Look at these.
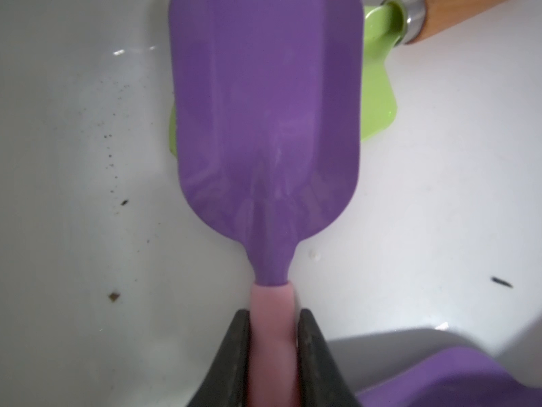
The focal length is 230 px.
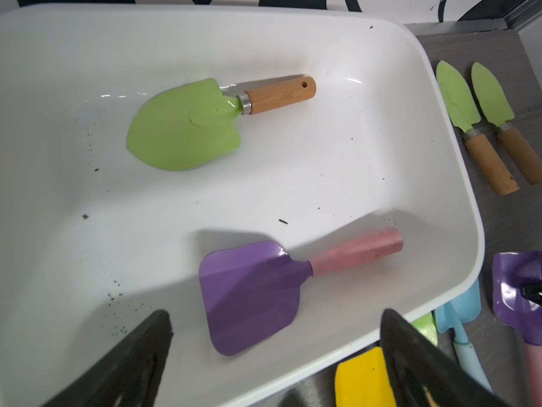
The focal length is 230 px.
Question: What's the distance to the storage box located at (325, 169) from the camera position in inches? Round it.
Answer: 10in

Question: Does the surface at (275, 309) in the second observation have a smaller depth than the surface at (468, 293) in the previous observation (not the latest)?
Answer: no

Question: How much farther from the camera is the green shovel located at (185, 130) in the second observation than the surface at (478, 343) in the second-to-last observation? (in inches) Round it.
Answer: 4in

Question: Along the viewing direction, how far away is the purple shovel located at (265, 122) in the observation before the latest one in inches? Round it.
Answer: 3in

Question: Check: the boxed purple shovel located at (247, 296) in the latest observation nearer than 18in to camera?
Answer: yes

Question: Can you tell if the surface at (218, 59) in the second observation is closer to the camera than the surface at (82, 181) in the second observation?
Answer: no

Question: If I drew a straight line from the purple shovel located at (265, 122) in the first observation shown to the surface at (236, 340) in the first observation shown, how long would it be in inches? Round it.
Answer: 3in

